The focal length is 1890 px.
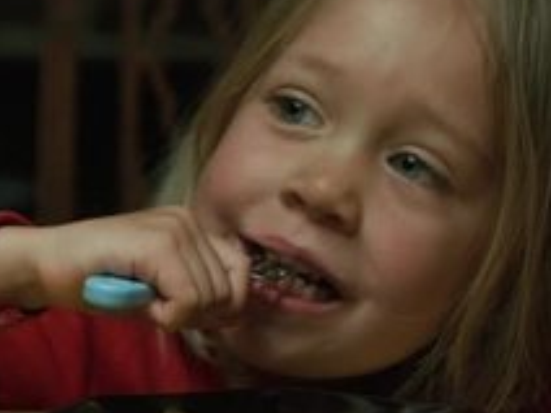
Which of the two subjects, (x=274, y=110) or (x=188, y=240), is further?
(x=274, y=110)

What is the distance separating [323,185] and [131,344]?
249 millimetres

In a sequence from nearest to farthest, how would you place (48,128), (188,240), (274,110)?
(188,240) → (274,110) → (48,128)

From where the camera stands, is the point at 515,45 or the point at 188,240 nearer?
the point at 188,240

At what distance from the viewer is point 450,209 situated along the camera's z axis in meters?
1.29

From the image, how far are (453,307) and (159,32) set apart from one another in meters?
0.39

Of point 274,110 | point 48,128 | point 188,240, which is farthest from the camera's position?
point 48,128

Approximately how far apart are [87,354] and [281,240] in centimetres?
21

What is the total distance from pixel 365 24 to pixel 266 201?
0.50 ft

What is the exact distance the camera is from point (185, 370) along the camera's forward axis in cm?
137

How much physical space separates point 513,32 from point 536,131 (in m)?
0.07

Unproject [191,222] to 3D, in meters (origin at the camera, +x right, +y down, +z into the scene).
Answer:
(-0.05, 0.01, 1.11)

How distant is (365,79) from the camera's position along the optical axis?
4.19 feet

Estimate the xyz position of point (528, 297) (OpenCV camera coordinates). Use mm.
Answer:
(176, 64, 1347)

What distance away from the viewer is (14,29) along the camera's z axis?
2.37m

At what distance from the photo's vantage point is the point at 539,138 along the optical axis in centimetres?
134

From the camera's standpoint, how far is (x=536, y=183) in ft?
4.39

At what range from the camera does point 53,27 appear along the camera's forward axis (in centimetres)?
154

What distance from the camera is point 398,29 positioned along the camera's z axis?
1.29m

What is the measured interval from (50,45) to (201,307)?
0.53 metres

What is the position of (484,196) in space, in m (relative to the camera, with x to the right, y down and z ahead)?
(0.14, -0.01, 1.32)

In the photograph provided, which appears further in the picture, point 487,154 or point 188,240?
point 487,154

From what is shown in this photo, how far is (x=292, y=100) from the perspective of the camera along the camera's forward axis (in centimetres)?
131
